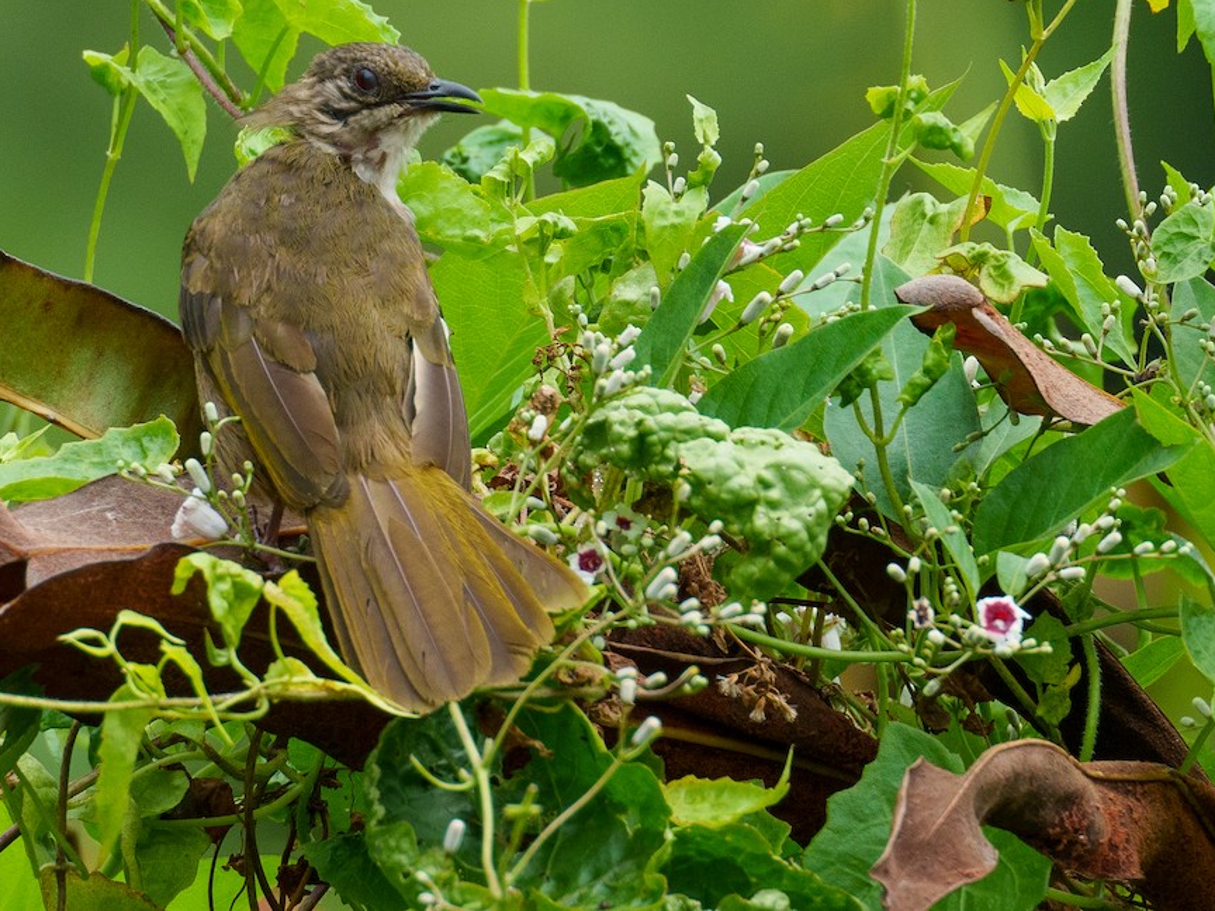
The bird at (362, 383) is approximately 6.3 centimetres in width.
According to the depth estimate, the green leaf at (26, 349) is 62.3 centimetres from the camera.
